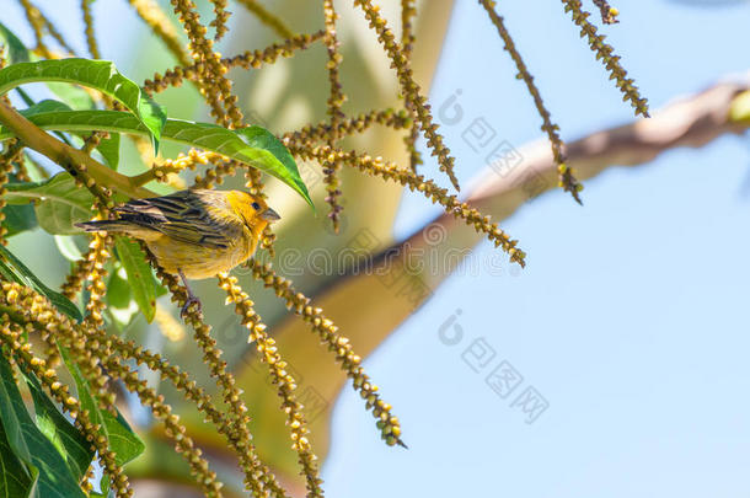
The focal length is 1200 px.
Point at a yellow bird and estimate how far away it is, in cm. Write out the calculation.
Pixel: (194, 231)
Edges: (76, 224), (278, 219)
Size in the image = sqrt((278 - 76)**2 + (224 - 219)**2) = 202 px
True size ~ 11.9 cm
Depth = focal length * true size / size in the image = 1200 * 11.9 / 202 = 70.7 cm
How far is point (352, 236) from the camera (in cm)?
92.3
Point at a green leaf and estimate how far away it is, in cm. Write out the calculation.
Pixel: (105, 418)
Edges: (58, 346), (133, 458)
Size in the image = sqrt((133 - 58)**2 + (458 - 346)**2) = 135 px
True size ~ 6.6 cm
Depth = focal length * true size / size in the image = 1200 * 6.6 / 135 = 58.7 cm
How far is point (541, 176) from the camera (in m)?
0.927
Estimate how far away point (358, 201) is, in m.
0.926
